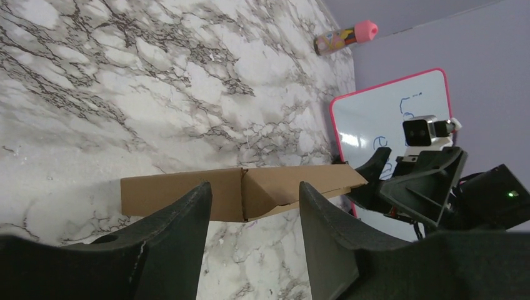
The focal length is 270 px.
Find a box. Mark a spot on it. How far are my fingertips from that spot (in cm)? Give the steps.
Where the fingertips would meet: pixel (254, 187), depth ≈ 14.9 cm
Box: pixel (254, 193), depth ≈ 15.3 cm
Ahead = object depth − fingertip depth = 15.3 − 14.9 = 0.4 cm
Right of the fingertips ≈ 0.0 cm
Down from the fingertips ≈ 0.4 cm
Distance = √(ahead² + right² + down²) = √(0.4² + 0.0² + 0.4²) = 0.6 cm
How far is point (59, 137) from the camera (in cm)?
19.2
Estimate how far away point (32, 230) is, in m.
0.175
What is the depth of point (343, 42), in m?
0.589
